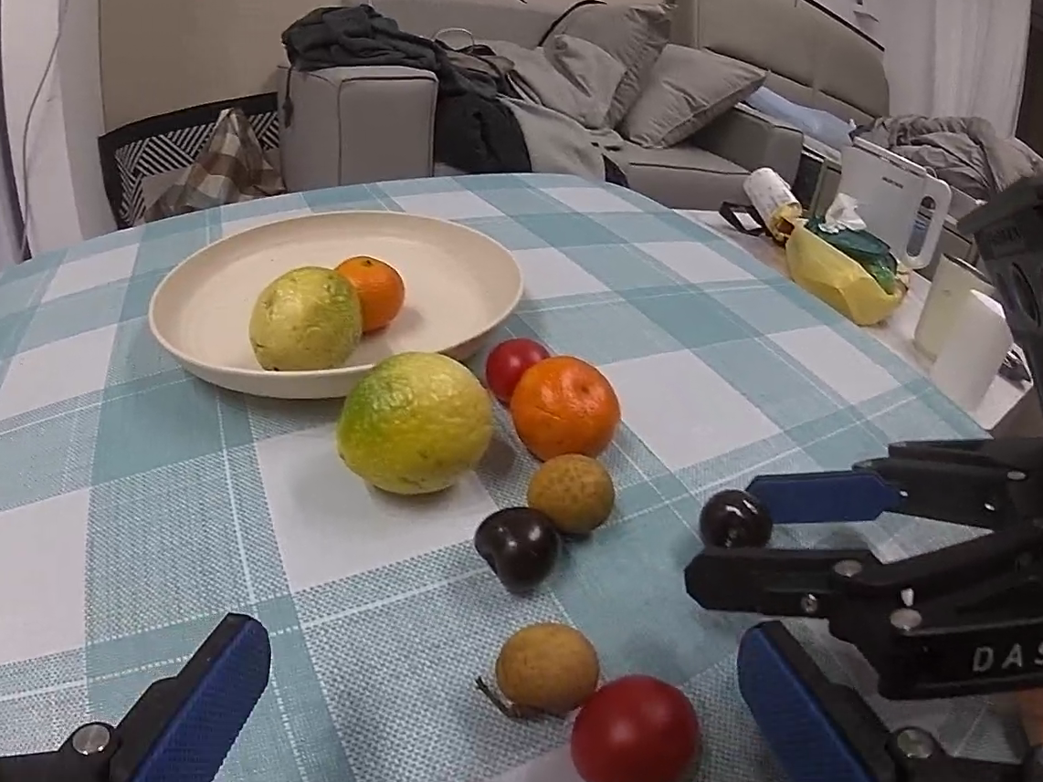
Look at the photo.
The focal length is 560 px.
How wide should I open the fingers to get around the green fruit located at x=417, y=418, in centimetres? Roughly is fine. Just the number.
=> 5
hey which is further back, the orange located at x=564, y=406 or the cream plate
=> cream plate
